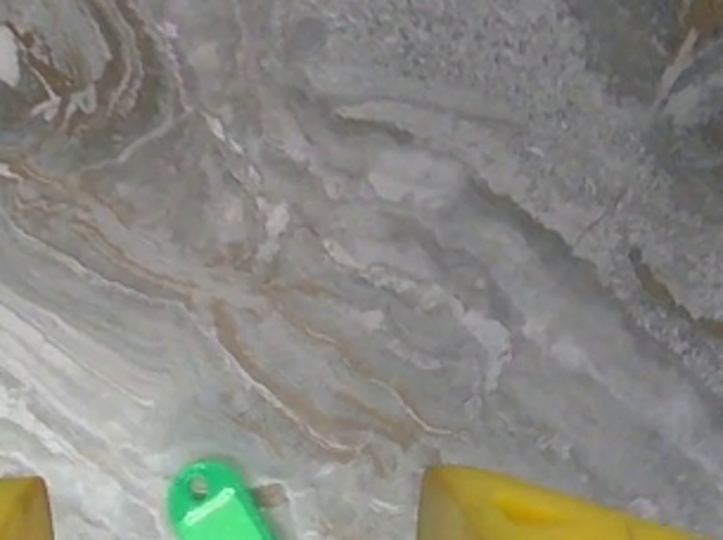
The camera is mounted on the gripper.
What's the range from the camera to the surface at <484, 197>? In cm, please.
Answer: Somewhere near 23.9 cm.
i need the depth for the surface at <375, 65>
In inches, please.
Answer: Its depth is about 9.7 in.
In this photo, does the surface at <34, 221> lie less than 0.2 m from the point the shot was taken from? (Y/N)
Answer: N
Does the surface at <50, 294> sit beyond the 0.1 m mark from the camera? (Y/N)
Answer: Y
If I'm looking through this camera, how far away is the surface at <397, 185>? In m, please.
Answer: It's 0.243 m away.
